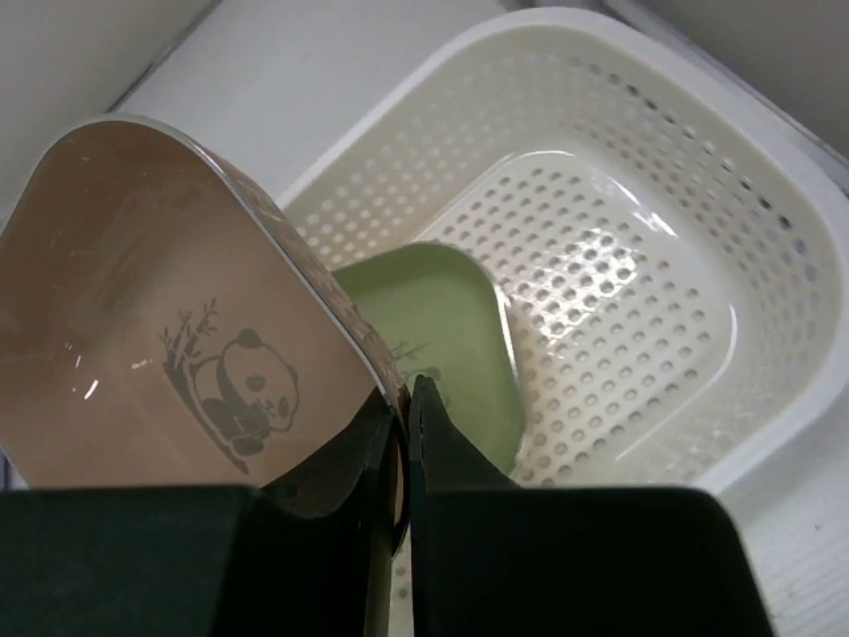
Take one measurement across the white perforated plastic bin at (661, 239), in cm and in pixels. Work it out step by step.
True size ~ 23.2 cm
Edges: (432, 57), (777, 448)
Size in the image = sqrt((777 - 432)**2 + (448 - 57)**2) = 521 px
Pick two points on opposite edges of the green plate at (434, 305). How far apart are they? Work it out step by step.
True size ~ 12.4 cm
Edges: (396, 250), (522, 435)
Size in the image = sqrt((522 - 396)**2 + (435 - 250)**2) = 224 px
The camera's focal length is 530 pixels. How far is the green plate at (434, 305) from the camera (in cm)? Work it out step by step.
Distance = focal length * true size / size in the image = 530 * 12.4 / 224 = 29.3 cm
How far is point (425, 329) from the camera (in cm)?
30.5
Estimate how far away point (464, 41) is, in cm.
26.2
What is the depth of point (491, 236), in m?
0.33
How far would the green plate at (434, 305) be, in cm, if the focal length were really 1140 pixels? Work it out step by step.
Distance = focal length * true size / size in the image = 1140 * 12.4 / 224 = 63.1 cm
